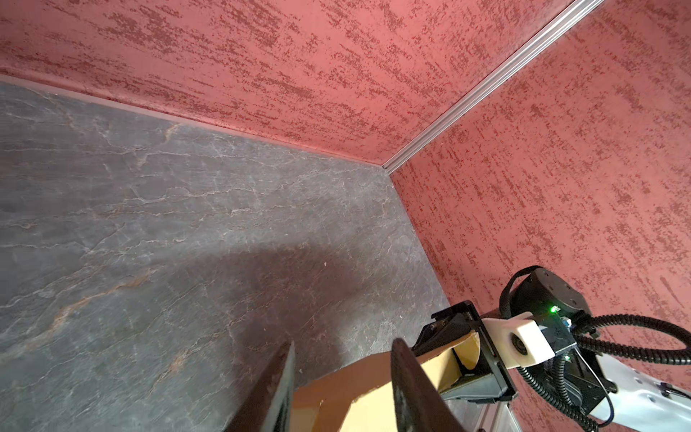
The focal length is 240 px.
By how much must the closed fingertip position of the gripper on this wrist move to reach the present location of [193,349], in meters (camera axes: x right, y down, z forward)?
(-0.177, 0.100, 0.196)

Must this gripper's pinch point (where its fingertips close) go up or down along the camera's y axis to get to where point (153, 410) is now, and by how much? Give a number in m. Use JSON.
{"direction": "down", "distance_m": 0.135}

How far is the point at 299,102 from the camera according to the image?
0.523m

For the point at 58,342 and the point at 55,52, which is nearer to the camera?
the point at 58,342

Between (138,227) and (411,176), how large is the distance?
81.6 cm

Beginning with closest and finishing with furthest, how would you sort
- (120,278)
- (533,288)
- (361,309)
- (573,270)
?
(120,278) → (533,288) → (361,309) → (573,270)

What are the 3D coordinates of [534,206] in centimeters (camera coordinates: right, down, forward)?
(53.7, -2.1, 67.8)

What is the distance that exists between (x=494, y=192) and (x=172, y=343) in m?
0.832

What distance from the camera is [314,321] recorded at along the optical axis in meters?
0.417

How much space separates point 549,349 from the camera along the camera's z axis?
21.3 cm

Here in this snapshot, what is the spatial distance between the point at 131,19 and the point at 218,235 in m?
0.279

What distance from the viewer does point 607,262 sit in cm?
58.8

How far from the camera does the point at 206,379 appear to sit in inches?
11.22

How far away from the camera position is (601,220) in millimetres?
595

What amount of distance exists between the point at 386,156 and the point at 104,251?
81.4 cm

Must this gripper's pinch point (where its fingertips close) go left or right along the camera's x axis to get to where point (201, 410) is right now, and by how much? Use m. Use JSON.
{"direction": "left", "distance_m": 0.157}

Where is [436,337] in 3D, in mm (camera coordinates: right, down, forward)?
(109, 134, 285)

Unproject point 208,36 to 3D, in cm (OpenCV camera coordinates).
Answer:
(-19.5, -24.1, 35.2)

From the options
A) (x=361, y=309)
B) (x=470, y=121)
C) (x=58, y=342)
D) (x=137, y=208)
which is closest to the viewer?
(x=58, y=342)

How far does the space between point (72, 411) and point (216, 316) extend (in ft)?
0.443

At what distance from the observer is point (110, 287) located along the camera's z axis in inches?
10.50

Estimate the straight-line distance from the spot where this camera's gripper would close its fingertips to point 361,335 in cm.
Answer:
41.6

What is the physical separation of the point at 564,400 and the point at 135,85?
710 millimetres

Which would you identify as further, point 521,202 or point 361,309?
point 521,202

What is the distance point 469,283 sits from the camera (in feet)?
2.597

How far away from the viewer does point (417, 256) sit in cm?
76.9

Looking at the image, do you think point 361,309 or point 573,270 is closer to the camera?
point 361,309
